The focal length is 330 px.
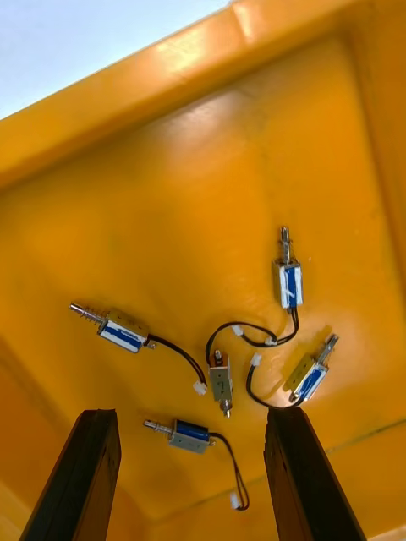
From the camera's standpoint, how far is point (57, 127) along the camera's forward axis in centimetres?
15.9

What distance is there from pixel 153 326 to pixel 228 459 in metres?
0.146

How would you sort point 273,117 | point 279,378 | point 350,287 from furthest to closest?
point 279,378
point 350,287
point 273,117

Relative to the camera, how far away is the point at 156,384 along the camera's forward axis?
0.247 metres

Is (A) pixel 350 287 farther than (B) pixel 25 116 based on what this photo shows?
Yes

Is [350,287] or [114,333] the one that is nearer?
[114,333]

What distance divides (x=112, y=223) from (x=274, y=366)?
0.521 feet

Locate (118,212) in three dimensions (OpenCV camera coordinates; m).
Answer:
(-0.046, -0.030, 0.200)

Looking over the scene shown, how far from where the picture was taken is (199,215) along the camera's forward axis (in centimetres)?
20.6

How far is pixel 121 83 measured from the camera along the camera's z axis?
0.504 feet

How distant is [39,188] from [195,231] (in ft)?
0.312

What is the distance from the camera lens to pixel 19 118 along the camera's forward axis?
0.154 metres

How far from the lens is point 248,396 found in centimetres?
25.9

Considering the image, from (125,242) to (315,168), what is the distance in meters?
0.126

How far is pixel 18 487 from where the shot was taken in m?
0.190

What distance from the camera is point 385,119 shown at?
0.182 meters

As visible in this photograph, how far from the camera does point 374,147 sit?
0.200 m

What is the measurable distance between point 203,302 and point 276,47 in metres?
0.153

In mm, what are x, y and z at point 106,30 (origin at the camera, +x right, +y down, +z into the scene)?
(-45, -118, 167)

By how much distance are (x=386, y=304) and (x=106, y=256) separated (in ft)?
0.667

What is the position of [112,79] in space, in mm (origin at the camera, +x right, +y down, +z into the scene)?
(-38, -85, 153)

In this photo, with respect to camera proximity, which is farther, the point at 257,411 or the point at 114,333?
the point at 257,411

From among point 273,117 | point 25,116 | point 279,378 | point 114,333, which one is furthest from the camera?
point 279,378
